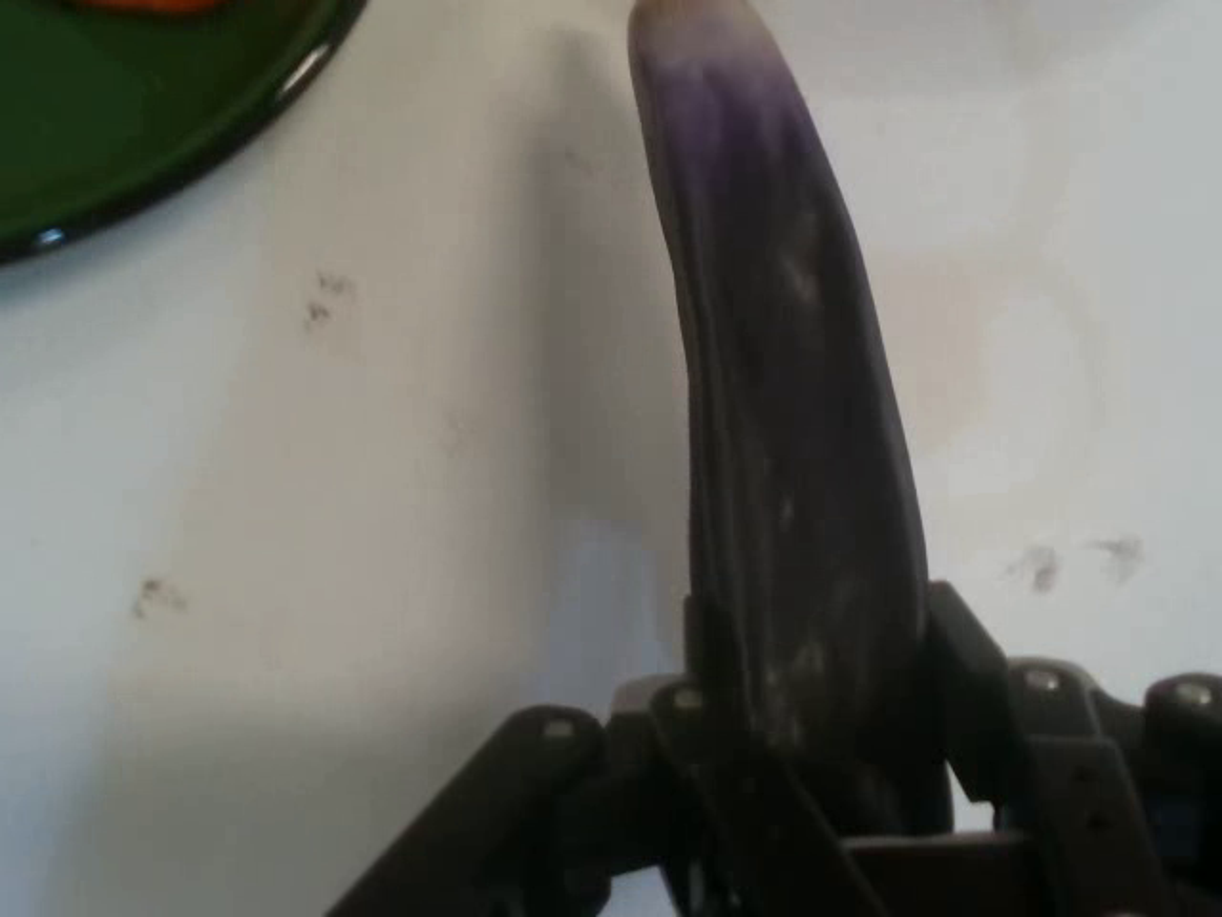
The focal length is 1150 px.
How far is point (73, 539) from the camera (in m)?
0.249
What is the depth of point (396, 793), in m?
0.249
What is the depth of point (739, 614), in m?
0.161
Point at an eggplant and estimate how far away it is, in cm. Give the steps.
Pixel: (808, 543)
Edges: (689, 423), (896, 403)
Apparent span = sqrt((896 - 689)**2 + (423 - 403)**2) = 208 px
Real span ~ 3.1 cm
Distance = focal length * real span / apparent span = 1150 * 3.1 / 208 = 17.1 cm
